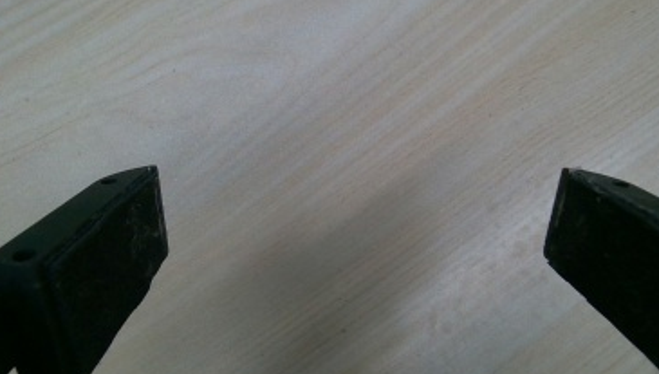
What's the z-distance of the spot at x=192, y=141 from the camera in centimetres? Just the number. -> 13.4
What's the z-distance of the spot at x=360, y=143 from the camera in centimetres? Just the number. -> 13.7
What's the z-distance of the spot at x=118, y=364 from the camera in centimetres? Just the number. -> 12.6
